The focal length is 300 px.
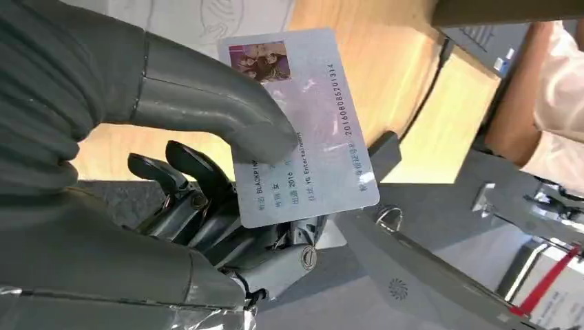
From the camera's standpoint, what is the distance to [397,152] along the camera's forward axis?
426 millimetres

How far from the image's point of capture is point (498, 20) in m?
0.314

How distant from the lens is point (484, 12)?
32.4cm
